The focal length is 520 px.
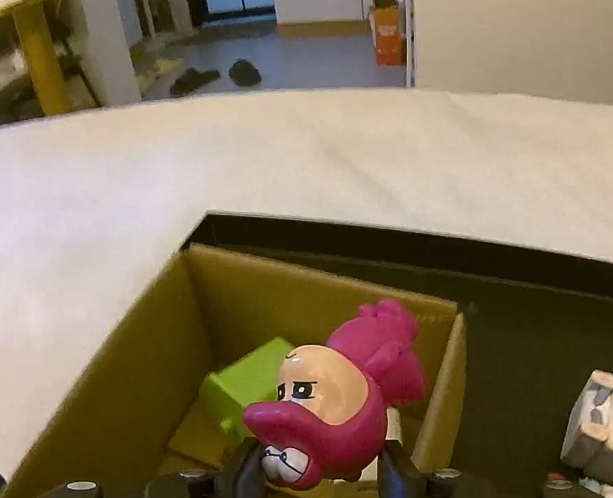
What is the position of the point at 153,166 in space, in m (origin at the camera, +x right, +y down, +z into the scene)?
(-0.187, -0.105, 0.612)

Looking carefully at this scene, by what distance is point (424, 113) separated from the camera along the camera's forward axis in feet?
2.101

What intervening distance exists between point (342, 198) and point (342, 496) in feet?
1.017

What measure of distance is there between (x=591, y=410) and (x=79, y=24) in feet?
6.385

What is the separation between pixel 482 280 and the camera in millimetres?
369

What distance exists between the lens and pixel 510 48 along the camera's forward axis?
1.485 meters

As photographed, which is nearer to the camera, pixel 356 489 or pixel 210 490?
pixel 210 490

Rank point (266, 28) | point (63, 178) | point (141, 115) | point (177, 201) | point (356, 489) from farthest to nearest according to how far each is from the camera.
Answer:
1. point (266, 28)
2. point (141, 115)
3. point (63, 178)
4. point (177, 201)
5. point (356, 489)

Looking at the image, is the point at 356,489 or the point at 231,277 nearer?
the point at 356,489

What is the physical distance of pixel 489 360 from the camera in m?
0.314

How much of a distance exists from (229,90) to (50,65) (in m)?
1.158

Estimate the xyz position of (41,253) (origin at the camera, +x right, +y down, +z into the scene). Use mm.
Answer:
(-280, -3, 496)

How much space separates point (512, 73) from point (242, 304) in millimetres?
1569

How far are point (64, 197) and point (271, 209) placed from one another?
11.19 inches

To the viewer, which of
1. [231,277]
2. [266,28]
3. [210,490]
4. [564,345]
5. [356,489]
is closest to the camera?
[210,490]

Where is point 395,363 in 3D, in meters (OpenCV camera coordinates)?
(0.025, 0.031, 0.138)

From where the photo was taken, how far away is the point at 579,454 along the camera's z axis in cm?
23.5

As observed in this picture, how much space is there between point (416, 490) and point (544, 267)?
0.978 feet

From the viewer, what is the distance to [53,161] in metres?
0.698

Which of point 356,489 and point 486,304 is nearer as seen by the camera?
point 356,489

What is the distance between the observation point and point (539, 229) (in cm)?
42.7

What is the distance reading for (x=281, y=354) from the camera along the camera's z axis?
27.3 cm

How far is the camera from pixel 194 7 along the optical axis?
3.292 m
